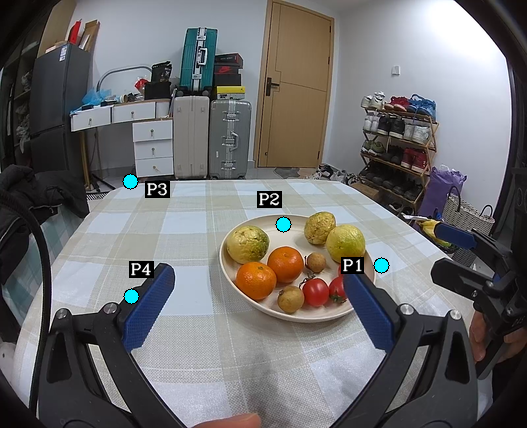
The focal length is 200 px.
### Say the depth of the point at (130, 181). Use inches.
~64.4 inches

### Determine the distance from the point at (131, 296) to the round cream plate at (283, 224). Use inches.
~10.6 inches

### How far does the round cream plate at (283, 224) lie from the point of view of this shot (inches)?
~12.7 inches

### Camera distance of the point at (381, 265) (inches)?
~10.2 inches

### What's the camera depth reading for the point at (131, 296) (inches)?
~2.8 inches

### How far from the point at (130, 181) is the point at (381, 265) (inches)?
~78.4 inches

